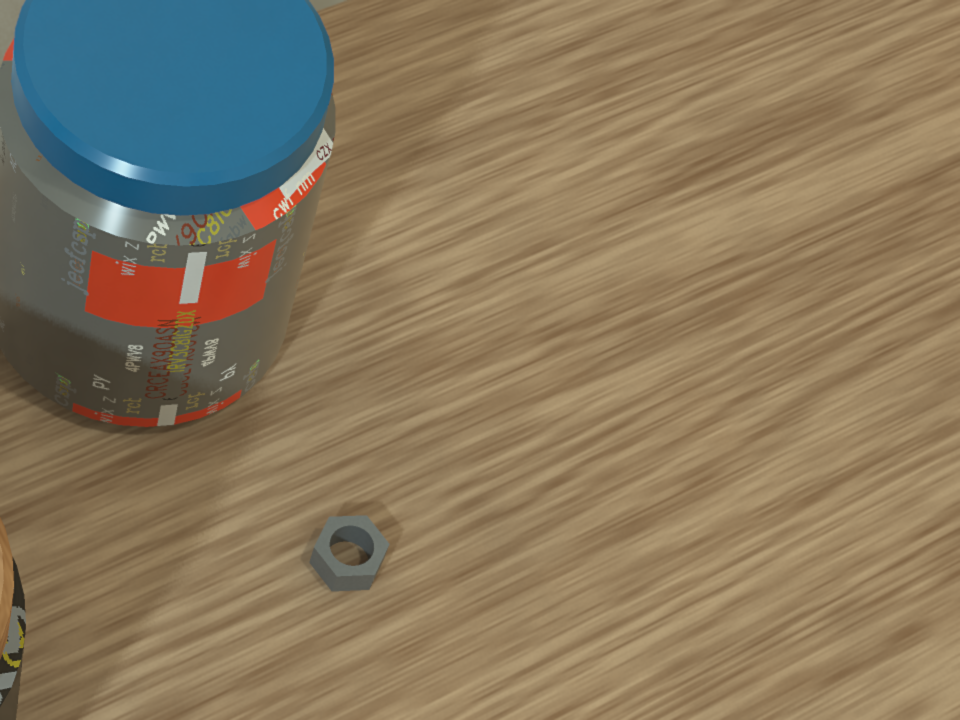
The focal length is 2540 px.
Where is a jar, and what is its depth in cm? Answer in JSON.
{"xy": [157, 197], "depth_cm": 54.1}
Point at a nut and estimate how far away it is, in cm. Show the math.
Position in the image: (358, 536)
Opposite edges: (331, 590), (366, 515)
Apparent size = √((366 − 331)² + (590 − 515)²) = 83 px
True size ≈ 2.0 cm
Distance from the camera = focal length × true size / apparent size = 2540 × 2.0 / 83 = 61.2 cm
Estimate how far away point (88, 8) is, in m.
0.56
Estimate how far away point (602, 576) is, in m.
0.63
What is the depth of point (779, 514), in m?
0.65
